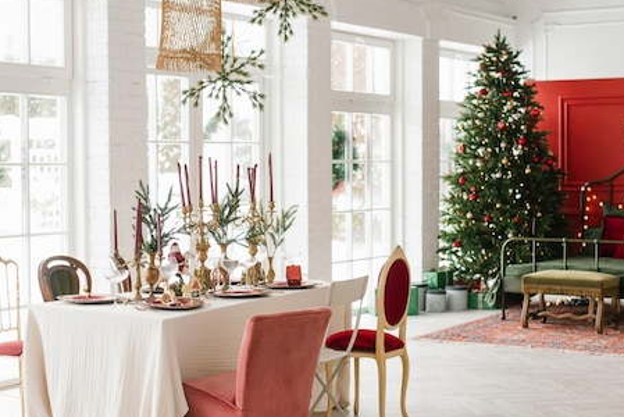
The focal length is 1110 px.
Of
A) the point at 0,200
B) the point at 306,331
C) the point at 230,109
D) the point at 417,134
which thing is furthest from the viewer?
the point at 417,134

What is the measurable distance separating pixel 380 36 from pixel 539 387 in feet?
16.0

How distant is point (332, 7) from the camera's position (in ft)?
32.8

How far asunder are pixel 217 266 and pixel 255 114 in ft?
11.0

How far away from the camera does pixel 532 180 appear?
11655 millimetres

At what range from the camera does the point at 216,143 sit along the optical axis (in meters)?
9.08

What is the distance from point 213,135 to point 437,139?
347 cm

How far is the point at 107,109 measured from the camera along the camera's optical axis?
773 centimetres

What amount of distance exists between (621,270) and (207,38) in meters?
5.22

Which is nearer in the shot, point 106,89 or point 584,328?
point 106,89

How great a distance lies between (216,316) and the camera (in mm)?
5798

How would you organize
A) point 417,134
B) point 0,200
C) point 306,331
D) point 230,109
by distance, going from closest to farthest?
point 306,331 < point 0,200 < point 230,109 < point 417,134

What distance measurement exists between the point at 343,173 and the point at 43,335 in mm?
5394

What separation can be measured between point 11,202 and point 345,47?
169 inches

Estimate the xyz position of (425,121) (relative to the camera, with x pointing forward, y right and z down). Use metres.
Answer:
(11.62, 1.19, -0.91)

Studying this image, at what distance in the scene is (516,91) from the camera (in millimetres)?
11607

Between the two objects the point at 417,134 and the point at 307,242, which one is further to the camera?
the point at 417,134

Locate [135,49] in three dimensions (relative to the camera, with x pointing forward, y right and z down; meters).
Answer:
(7.93, -1.26, -1.13)

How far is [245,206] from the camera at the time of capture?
30.6 ft

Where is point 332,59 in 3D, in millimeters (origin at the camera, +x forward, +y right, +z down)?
(10537, 197, -1414)

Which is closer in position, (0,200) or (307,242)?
(0,200)

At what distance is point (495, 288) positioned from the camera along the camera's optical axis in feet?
36.4

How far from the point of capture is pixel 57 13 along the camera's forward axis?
25.4 ft
